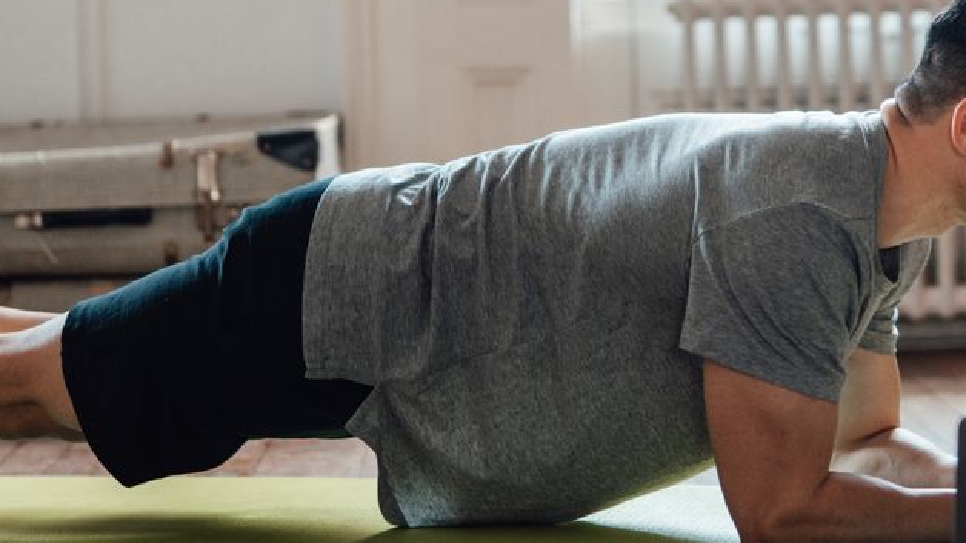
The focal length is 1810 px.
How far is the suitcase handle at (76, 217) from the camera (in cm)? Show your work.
Opposite edges: (15, 221), (153, 216)
Physical span ≈ 23.5 cm
Apparent span = √((153 − 15)² + (221 − 216)²) = 138 px
Depth = focal length × physical span ÷ apparent span = 1810 × 23.5 ÷ 138 = 308.2 cm
